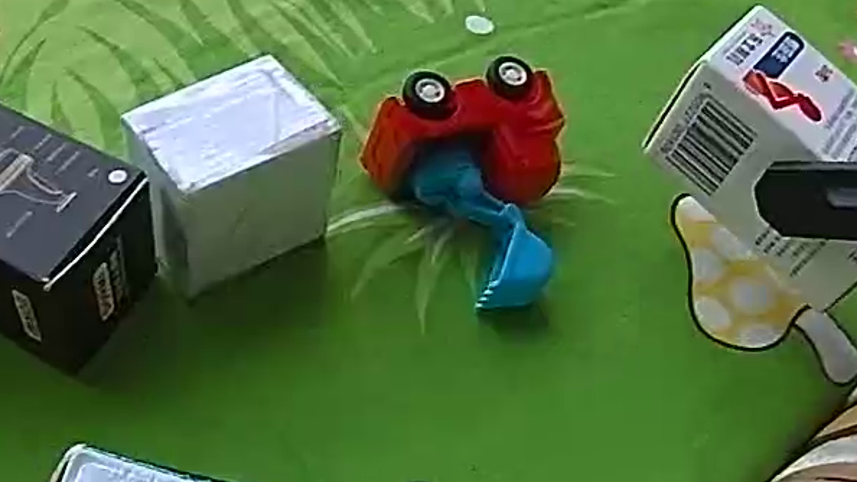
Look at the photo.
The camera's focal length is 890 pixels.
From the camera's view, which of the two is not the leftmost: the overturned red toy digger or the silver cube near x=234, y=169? the overturned red toy digger
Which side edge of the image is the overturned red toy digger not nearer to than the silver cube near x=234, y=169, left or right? left
